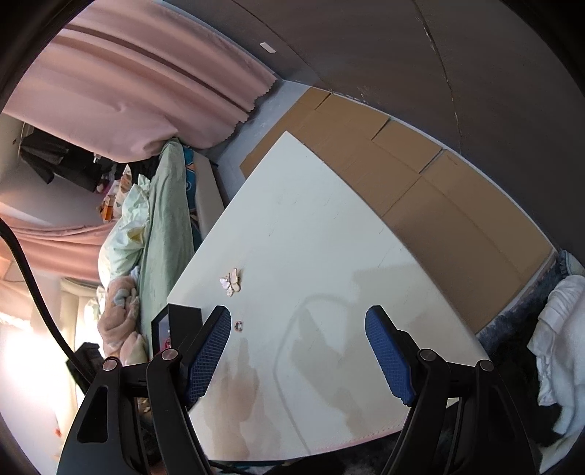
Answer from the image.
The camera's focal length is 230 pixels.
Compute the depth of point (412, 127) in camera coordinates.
61.1 centimetres.
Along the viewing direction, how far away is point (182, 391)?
6.0 centimetres.
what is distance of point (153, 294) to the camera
55.1 centimetres.
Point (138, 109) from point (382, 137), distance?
145.2 centimetres.
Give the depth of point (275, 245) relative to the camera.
25.1 centimetres.
